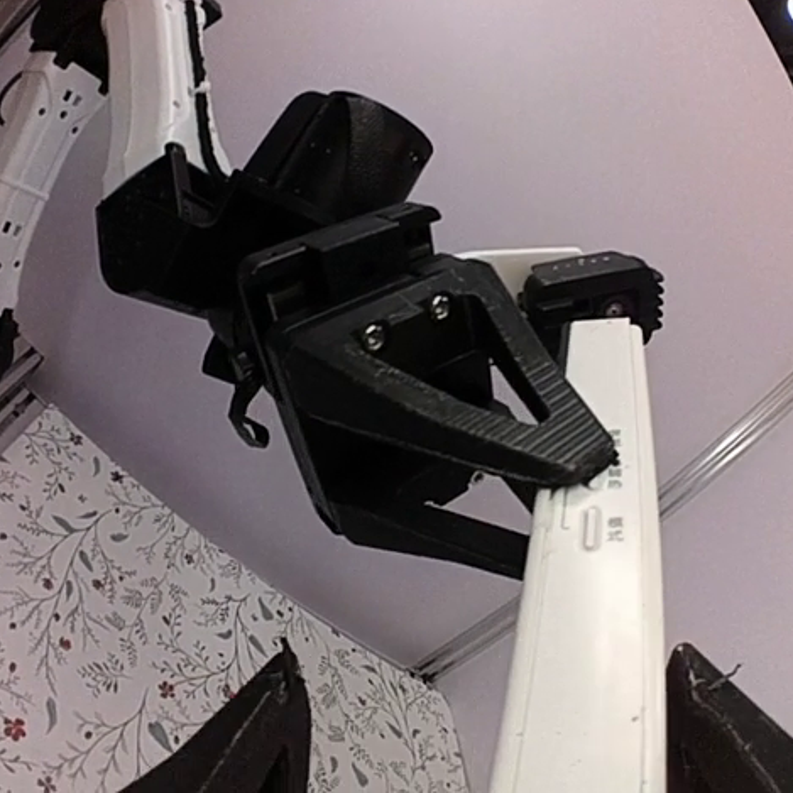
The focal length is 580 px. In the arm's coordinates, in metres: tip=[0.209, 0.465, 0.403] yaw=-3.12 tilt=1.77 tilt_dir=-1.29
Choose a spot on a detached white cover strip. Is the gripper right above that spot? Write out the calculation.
Detached white cover strip: pixel (584, 712)
Spot straight below the gripper: (483, 678)
Offset right in the image: about 0.004 m
Offset up in the image: about -0.020 m
Image right, in the arm's axes = (cos(yaw), sin(yaw)) = (cos(-3.12), sin(-3.12)) = (-1.000, -0.022)
Image up, in the arm's axes = (-sin(yaw), cos(yaw)) = (0.022, -1.000)
Move = offset right * image right + offset up * image up = 0.004 * (-1.000, -0.022) + (-0.020) * (0.022, -1.000) = (-0.004, 0.020) m
New position = tip + move = (0.209, 0.465) + (-0.004, 0.020) = (0.205, 0.485) m
Distance to move = sqrt((-0.004)^2 + 0.020^2) = 0.02040 m
Lined up (within 0.02 m)? 0.02040 >= 0.02, so no
